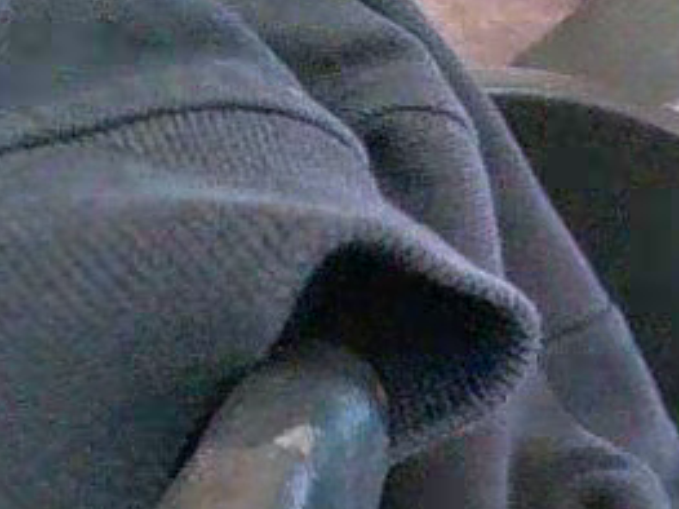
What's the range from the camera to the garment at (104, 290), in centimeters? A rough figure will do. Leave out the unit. 9
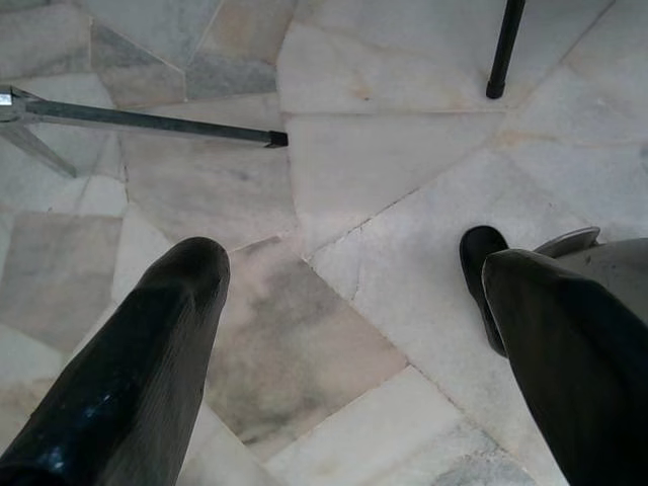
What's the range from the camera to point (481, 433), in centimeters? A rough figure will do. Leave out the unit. 61
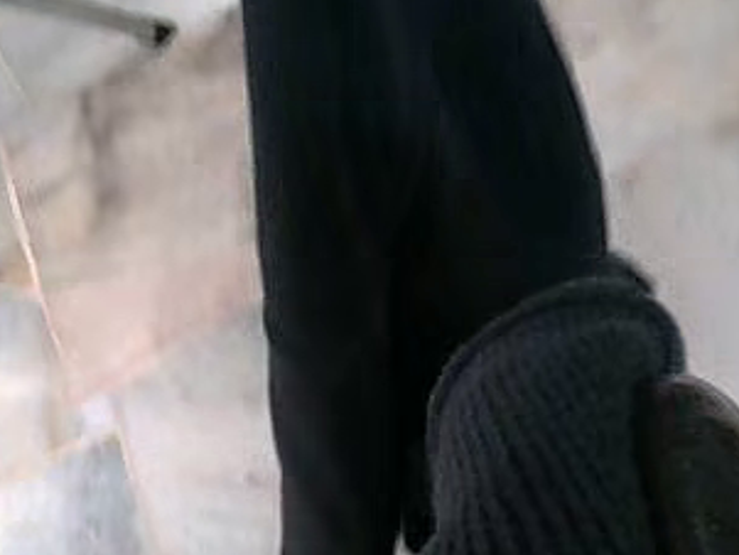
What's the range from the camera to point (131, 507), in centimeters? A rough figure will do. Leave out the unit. 77
